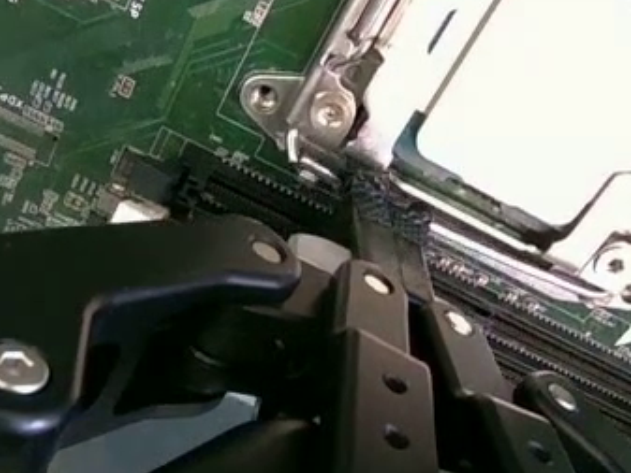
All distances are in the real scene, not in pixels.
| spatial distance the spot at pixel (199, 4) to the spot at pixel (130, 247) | 6.3 centimetres |
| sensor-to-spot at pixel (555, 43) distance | 13.6 centimetres |
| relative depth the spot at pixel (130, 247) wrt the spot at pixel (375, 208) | -4.9 centimetres |
